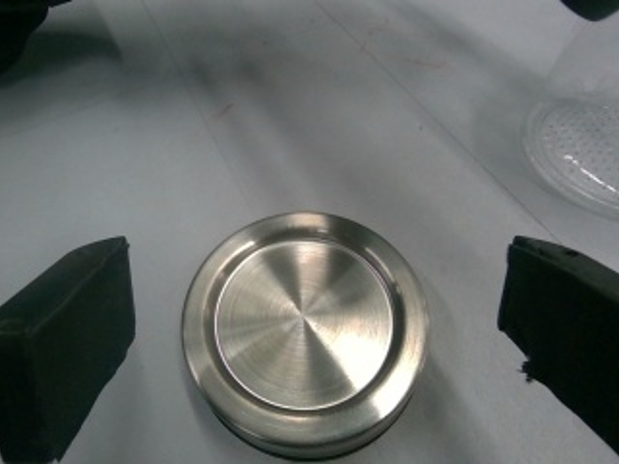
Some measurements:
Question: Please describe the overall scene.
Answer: A round, silver-coloured metal object rests on a pale surface between two dark gripper fingers. Part of a clear plastic item is visible at the right edge, and dark shapes appear in the upper corners. Soft shadows fall across the surface.

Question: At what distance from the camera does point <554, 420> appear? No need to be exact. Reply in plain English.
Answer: Point <554, 420> sits 12cm from the camera.

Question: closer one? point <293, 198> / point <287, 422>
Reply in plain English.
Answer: Of point <293, 198> and point <287, 422>, the one in front from the camera's view is point <287, 422>.

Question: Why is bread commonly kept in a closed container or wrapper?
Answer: Bread is commonly kept enclosed so that it does not dry out quickly.

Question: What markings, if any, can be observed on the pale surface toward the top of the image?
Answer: There are a few faint reddish marks and thin straight lines on the surface.

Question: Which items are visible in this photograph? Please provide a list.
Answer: Round metal object, clear plastic item, dark gripper fingers, pale surface

